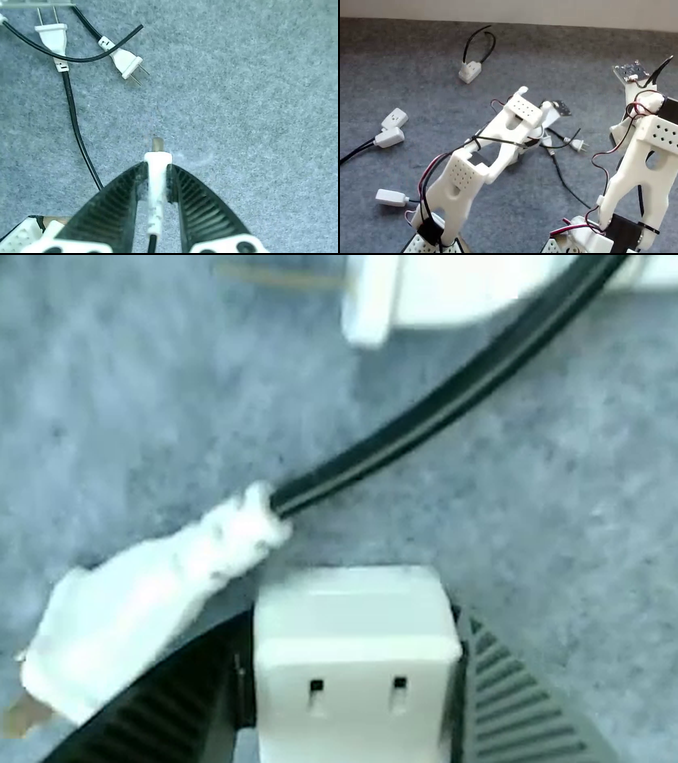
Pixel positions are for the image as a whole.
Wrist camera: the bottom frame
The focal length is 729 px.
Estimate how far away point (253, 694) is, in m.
0.118
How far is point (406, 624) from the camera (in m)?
0.111
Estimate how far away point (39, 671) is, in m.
0.117
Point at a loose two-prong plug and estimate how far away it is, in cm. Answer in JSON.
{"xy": [133, 620], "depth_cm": 11.3}
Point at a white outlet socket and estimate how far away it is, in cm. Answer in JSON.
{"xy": [358, 700], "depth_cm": 11.2}
